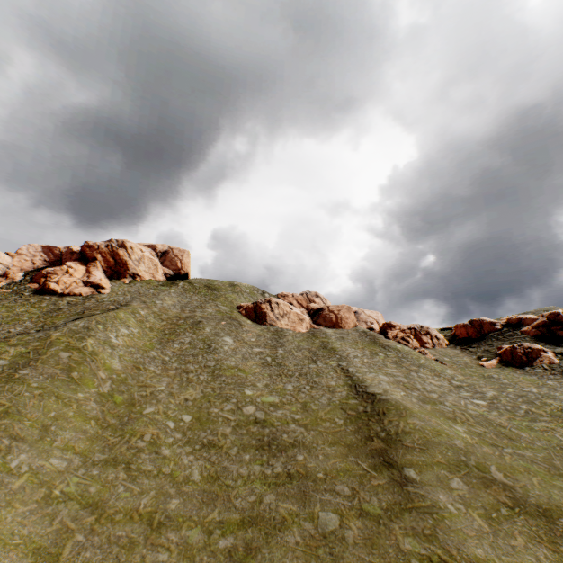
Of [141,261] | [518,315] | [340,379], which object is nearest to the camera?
[340,379]

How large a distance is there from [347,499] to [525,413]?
2358 cm

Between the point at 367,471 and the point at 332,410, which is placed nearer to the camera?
the point at 367,471

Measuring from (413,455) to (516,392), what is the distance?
73.1ft

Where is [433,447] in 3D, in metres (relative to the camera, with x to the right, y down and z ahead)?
(11.12, 12.22, 20.89)

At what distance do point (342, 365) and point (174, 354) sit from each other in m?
21.9

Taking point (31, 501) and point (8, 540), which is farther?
point (31, 501)

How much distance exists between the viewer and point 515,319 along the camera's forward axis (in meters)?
52.9

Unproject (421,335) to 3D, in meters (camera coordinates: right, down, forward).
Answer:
(27.12, 10.52, 55.34)

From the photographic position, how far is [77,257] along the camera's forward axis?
2619 inches

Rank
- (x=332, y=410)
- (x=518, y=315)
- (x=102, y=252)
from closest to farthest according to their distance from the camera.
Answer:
(x=332, y=410) < (x=518, y=315) < (x=102, y=252)

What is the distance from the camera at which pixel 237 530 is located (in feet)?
50.8

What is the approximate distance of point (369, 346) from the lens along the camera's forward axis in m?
45.7

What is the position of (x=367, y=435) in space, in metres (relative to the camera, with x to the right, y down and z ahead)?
(6.94, 12.50, 23.04)

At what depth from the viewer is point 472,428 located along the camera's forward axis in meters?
24.7

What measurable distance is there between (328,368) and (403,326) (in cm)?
2781

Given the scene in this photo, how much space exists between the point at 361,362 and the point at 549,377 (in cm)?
2428

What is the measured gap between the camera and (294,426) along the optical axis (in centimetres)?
2491

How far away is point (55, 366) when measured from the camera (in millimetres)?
26873

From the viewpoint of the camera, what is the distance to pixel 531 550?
13.9 meters

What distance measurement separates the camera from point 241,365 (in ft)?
121

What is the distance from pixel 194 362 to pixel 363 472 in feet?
77.7
